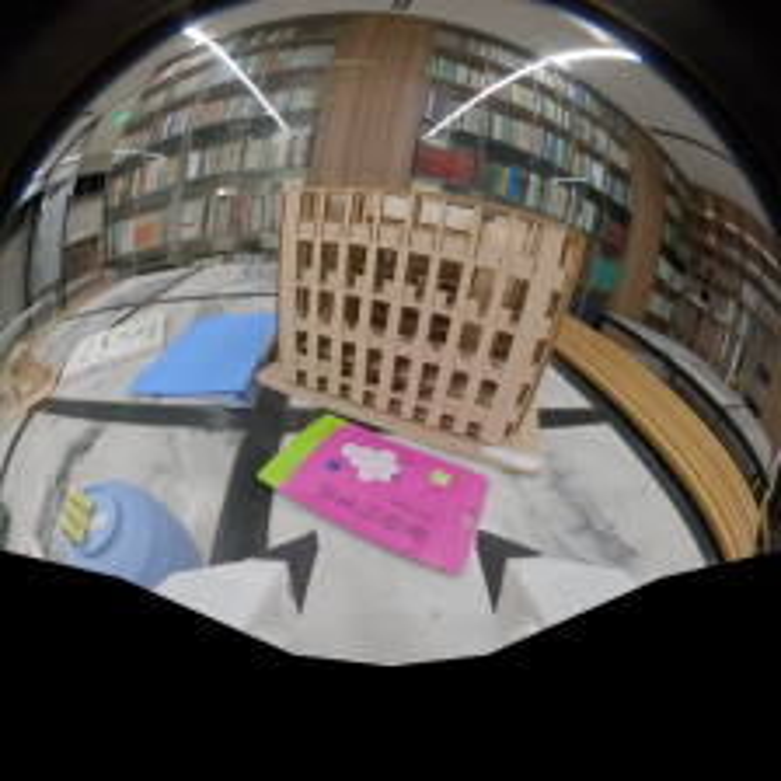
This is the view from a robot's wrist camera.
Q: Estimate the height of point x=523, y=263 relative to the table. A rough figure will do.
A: 221mm.
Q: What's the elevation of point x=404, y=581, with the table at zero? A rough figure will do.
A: 0mm.
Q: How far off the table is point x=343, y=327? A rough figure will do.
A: 111mm.
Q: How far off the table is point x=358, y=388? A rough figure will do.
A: 39mm.
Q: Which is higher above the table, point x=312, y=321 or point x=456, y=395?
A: Point x=312, y=321.
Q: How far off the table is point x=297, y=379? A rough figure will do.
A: 21mm.
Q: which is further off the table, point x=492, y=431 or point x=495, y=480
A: Point x=492, y=431.
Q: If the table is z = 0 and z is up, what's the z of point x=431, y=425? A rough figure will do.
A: 18mm.
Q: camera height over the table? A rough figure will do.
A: 236mm.
